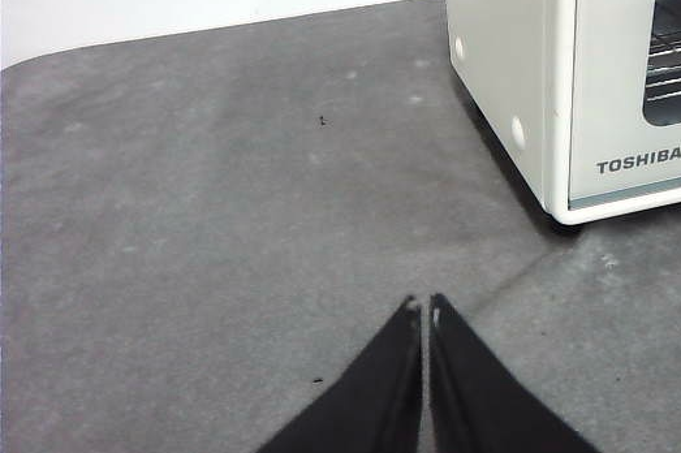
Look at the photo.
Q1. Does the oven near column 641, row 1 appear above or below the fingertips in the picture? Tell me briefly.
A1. In the picture, the oven near column 641, row 1 is above the fingertips.

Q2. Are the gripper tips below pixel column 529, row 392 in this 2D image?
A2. no

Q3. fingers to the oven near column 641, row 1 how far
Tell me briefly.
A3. roughly 15.7 centimetres

